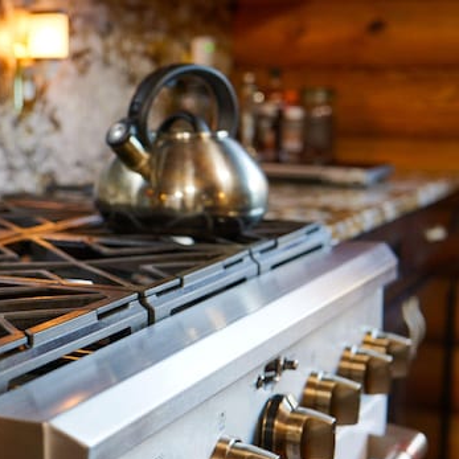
Question: How much farther off is the spot at pixel (39, 37) than the spot at pixel (73, 245)? Answer in meters.
Answer: By about 0.60 metres.

Question: Let me know the depth of the spot at pixel (107, 323). Answer in meters.
Answer: The depth is 1.55 metres.

Question: what's the real distance the kettle's black handle seen at (168, 77) to the stainless steel tea kettle seen at (181, 166)
Answer in meters.
Answer: 0.11 metres

Question: How far away does the stainless steel tea kettle sit from the point where this was shot? Answer in meters.
Answer: Somewhere near 1.95 metres.

Question: Give me the depth of the kettle's black handle seen at (168, 77). Answer in meters.
Answer: That's 1.96 metres.

Question: Distance of the spot at pixel (73, 245) relative to the spot at pixel (39, 37)? Answer in meters.
Answer: Looks like 0.70 metres.

Question: How far does the spot at pixel (23, 390) lie from the point of view of this shot? Answer in meters.
Answer: Somewhere near 1.40 metres.

Question: how far between the spot at pixel (107, 323) and the spot at pixel (23, 390)
Answer in meters.
Answer: Around 0.18 metres.

